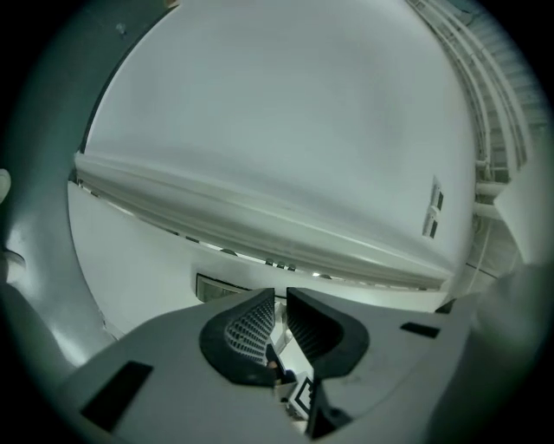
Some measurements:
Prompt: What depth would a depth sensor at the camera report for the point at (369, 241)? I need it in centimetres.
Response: 30.5 cm

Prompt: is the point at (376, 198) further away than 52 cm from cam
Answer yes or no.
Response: no

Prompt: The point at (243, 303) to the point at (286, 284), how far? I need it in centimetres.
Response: 21.5 cm

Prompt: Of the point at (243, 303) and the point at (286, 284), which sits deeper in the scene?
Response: the point at (286, 284)

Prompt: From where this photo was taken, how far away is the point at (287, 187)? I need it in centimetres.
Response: 27.1 cm

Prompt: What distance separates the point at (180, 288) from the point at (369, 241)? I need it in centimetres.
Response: 49.2 cm

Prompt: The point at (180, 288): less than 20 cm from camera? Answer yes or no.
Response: no

